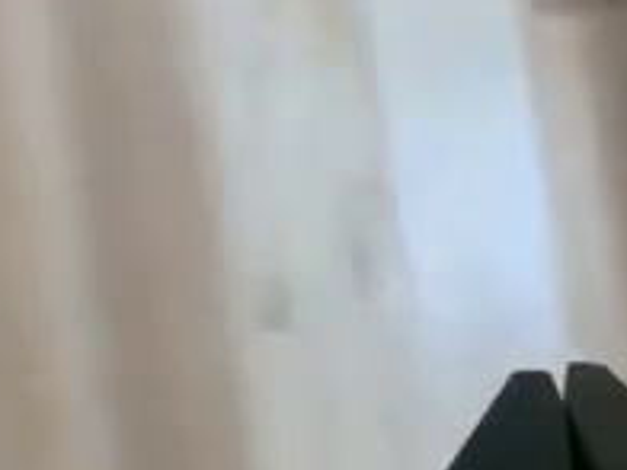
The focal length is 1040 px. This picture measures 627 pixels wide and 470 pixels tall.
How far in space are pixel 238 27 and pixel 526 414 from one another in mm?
217

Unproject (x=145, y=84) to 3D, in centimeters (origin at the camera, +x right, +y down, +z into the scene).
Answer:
(-4.4, -4.1, 29.0)

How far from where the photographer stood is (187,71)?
0.951 feet

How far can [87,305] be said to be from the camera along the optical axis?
11.20 inches

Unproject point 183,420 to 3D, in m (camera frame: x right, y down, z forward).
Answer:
(-0.034, 0.050, 0.283)

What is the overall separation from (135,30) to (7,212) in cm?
6.0

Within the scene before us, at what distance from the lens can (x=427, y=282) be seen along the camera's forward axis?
287 mm

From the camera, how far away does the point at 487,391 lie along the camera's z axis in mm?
285

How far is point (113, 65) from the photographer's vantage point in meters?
0.290

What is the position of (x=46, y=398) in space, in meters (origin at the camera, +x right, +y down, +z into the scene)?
(-0.069, 0.043, 0.282)

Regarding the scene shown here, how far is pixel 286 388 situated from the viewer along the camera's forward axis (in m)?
0.284

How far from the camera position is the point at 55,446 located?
0.923ft

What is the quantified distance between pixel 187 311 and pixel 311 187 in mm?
48

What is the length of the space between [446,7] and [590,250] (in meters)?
0.080

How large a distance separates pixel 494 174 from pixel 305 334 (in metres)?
0.069

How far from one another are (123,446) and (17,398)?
3.0 cm

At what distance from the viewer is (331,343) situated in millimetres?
285

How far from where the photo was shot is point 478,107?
29.1 cm
